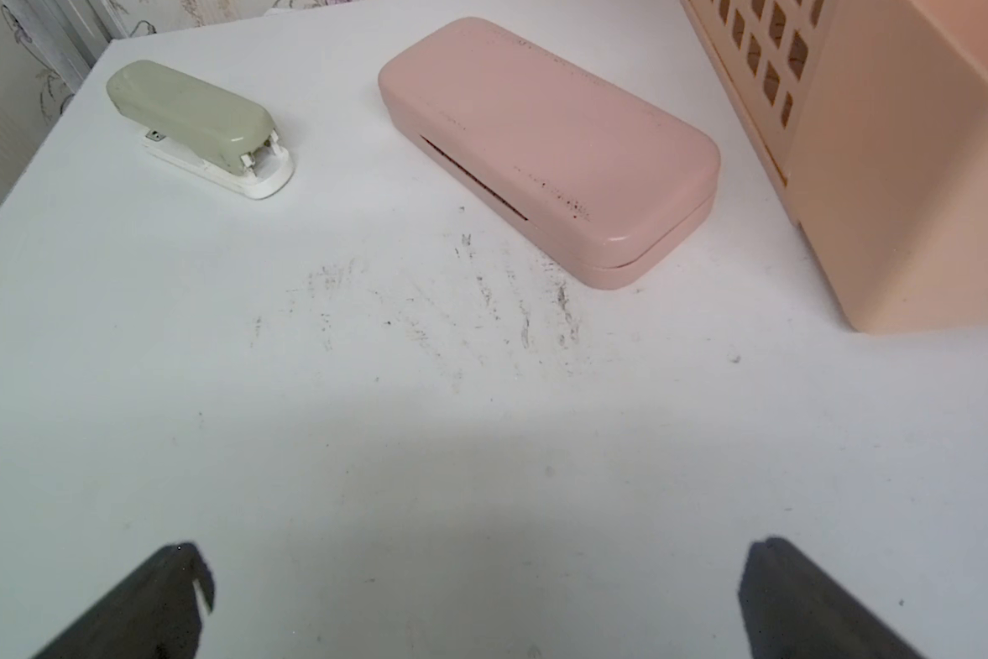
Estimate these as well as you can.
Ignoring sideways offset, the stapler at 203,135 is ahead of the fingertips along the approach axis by 19.2 centimetres.
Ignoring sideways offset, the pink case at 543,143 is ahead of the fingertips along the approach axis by 15.9 centimetres.
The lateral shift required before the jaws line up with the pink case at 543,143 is 2.7 centimetres to the right.
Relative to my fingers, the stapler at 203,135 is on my left.
